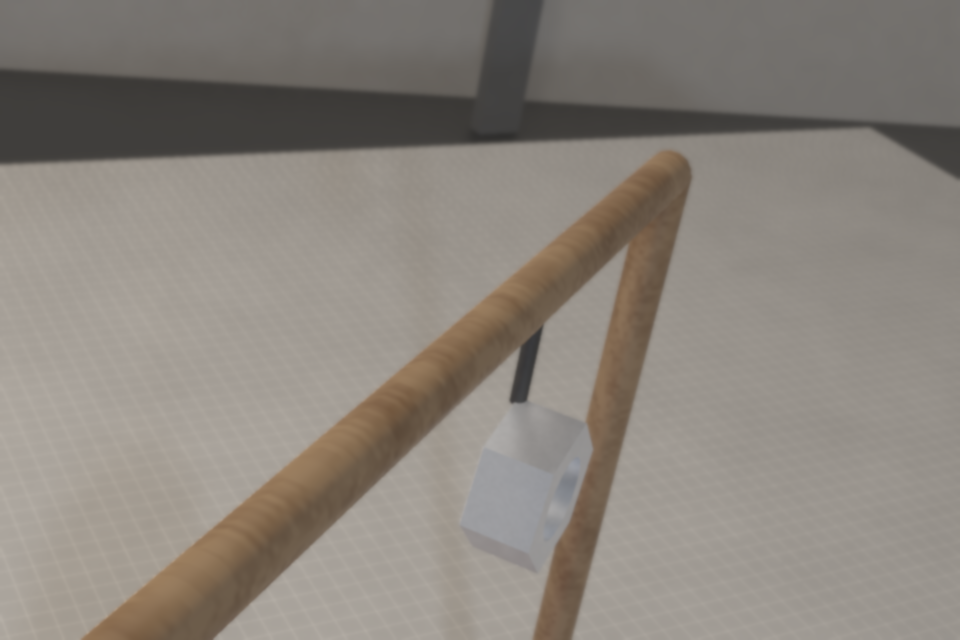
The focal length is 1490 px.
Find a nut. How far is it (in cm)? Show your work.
Position in the image: (526, 484)
Edges: (498, 557), (554, 411)
Apparent size = sqrt((554 - 498)^2 + (557 - 411)^2) = 156 px
Physical size ≈ 2.8 cm
Distance from the camera = focal length * physical size / apparent size = 1490 * 2.8 / 156 = 26.7 cm
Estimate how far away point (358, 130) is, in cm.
293.6
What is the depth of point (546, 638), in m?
0.370
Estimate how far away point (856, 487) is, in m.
0.648
